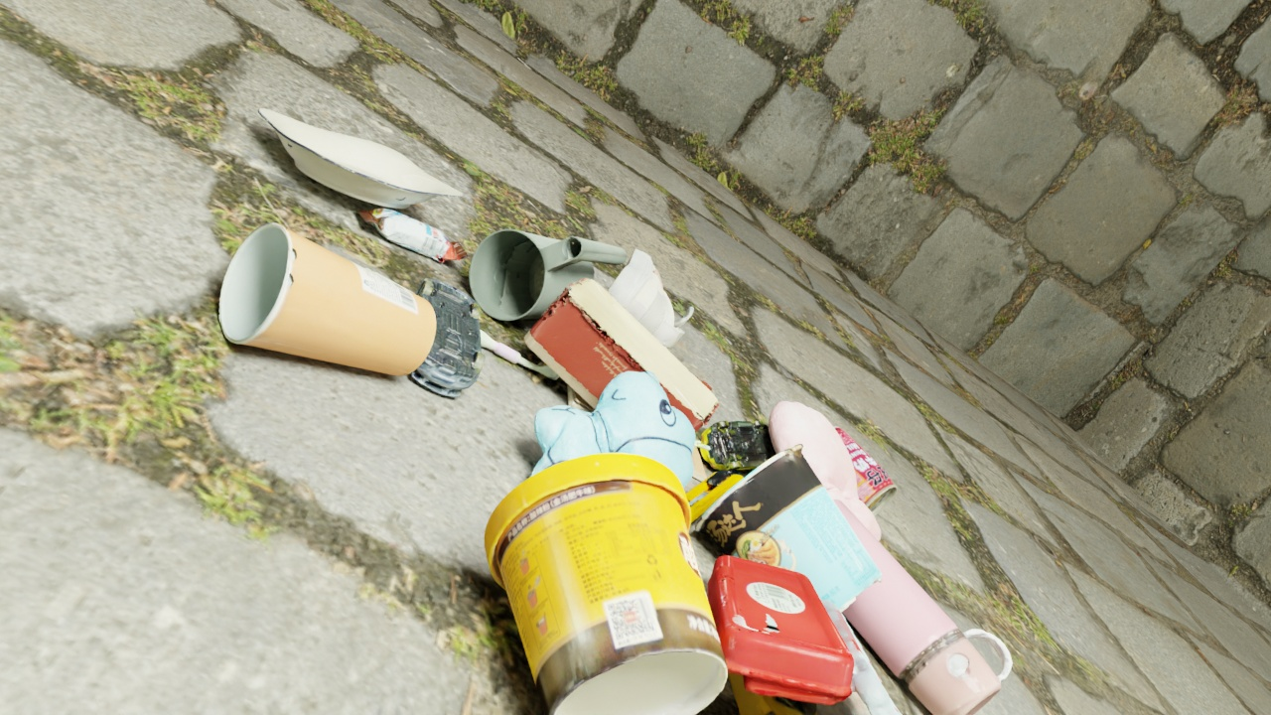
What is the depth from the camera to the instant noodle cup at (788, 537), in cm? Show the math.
Edges: (747, 474), (841, 611)
Actual size parallel to the image plane ≈ 13.1 cm
Size in pixels = √((841 − 747)² + (611 − 474)²) = 166 px
Focal length ≈ 910 px
Distance = focal length × actual size / size in pixels = 910 × 13.1 / 166 = 71.8 cm
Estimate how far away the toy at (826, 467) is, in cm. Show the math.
Edges: (767, 424), (877, 521)
Actual size parallel to the image plane ≈ 14.6 cm
Size in pixels = √((877 − 767)² + (521 − 424)²) = 147 px
Distance = focal length × actual size / size in pixels = 910 × 14.6 / 147 = 90.4 cm
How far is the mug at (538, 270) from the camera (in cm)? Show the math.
Edges: (477, 247), (624, 263)
Actual size parallel to the image plane ≈ 14.1 cm
Size in pixels = √((624 − 477)² + (263 − 247)²) = 148 px
Distance = focal length × actual size / size in pixels = 910 × 14.1 / 148 = 86.7 cm
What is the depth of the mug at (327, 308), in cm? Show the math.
Edges: (223, 277), (437, 320)
Actual size parallel to the image plane ≈ 14.4 cm
Size in pixels = √((437 − 223)² + (320 − 277)²) = 218 px
Distance = focal length × actual size / size in pixels = 910 × 14.4 / 218 = 60.1 cm
